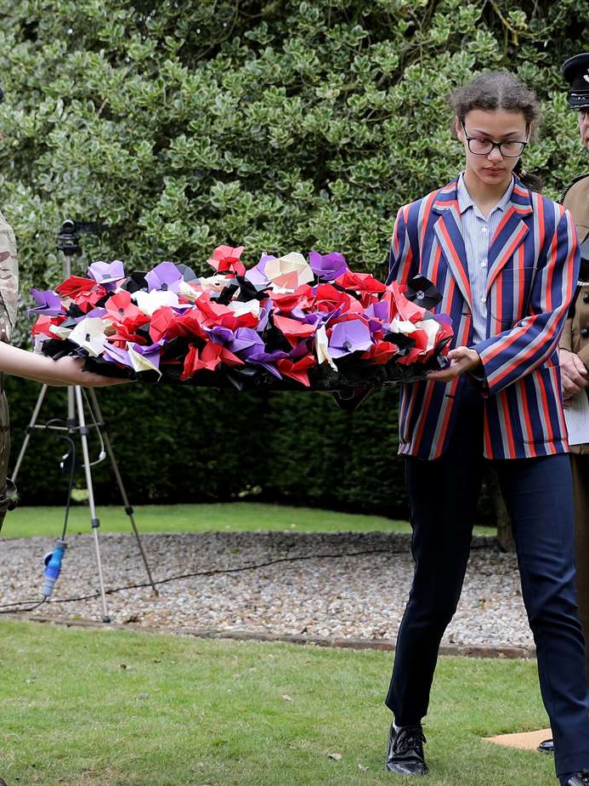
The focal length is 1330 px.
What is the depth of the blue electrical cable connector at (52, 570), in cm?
836.7
